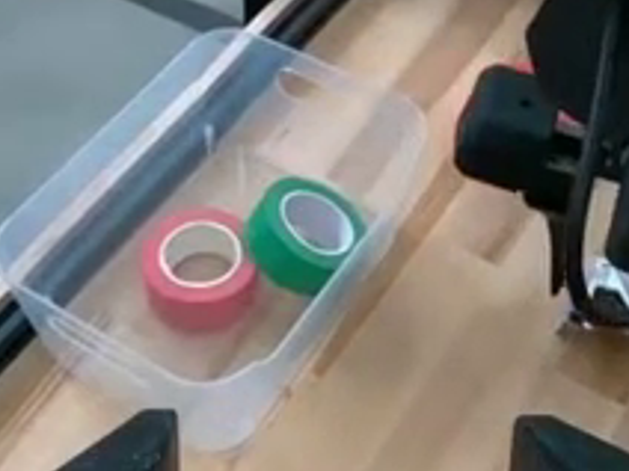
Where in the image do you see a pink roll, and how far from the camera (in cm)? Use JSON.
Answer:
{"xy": [194, 262], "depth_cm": 50.9}

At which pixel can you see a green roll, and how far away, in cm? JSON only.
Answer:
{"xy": [307, 232], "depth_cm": 50.4}

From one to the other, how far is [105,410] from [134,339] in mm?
43

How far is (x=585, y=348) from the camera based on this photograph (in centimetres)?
50.1

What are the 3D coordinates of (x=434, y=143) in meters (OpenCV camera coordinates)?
(0.071, -0.054, 0.590)

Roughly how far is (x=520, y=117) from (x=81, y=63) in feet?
5.260

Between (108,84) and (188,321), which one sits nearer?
(188,321)

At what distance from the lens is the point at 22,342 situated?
1.603 feet

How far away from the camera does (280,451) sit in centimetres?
46.0

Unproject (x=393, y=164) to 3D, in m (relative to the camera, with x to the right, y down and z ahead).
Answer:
(0.045, -0.041, 0.577)

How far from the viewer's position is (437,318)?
1.673 ft

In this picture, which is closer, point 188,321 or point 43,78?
point 188,321

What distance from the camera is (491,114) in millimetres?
441

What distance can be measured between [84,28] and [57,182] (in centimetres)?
161.7

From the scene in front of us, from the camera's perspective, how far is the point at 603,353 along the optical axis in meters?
0.498

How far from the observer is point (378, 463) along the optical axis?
17.98 inches

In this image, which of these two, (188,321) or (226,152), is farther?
(226,152)

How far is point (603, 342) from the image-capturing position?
502mm

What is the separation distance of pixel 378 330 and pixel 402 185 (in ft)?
0.332
